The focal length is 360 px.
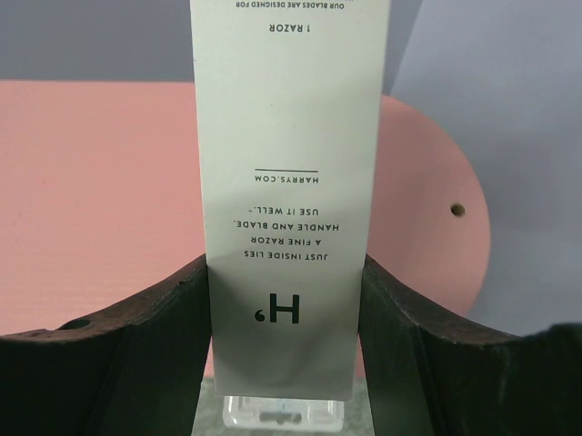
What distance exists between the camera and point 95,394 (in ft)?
0.197

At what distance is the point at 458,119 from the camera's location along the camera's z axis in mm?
409

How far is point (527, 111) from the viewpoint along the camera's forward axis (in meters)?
0.313

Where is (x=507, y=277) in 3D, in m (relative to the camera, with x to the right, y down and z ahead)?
(0.240, 0.070, 0.404)

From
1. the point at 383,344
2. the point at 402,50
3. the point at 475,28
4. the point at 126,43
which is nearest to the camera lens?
the point at 383,344

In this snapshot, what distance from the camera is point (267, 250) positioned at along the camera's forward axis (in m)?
0.123

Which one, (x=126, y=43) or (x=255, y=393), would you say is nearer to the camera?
(x=255, y=393)

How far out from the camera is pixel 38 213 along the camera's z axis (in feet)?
0.658

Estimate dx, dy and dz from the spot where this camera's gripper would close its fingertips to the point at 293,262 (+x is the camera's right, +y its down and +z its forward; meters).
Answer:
(0.004, -0.003, -0.026)

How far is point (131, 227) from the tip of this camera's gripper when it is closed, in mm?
100

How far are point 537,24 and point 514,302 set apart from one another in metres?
0.286

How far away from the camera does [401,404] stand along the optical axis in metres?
0.077

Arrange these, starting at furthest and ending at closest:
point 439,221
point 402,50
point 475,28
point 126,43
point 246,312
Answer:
point 402,50, point 126,43, point 475,28, point 439,221, point 246,312

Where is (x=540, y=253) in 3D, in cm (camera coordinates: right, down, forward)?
(23.8, 3.7, 34.7)

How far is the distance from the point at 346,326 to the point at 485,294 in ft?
1.308

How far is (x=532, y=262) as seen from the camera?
14.17 inches

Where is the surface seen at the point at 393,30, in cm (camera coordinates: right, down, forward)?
(12.0, -23.4, 44.7)

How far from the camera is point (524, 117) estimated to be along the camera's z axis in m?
0.319

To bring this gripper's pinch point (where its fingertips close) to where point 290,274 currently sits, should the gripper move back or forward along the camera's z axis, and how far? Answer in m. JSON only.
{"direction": "back", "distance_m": 0.024}

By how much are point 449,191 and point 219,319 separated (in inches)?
5.85

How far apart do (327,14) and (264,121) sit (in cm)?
3.5

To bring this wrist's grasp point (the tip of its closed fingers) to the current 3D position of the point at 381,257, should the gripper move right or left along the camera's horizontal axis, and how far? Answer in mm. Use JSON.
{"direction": "right", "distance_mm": 50}

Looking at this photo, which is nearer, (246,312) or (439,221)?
(246,312)

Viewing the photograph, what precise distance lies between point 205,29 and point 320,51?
3.4cm

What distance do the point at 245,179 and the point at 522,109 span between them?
0.310 meters

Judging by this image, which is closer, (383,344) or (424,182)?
(383,344)

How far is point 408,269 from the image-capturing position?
0.189 m
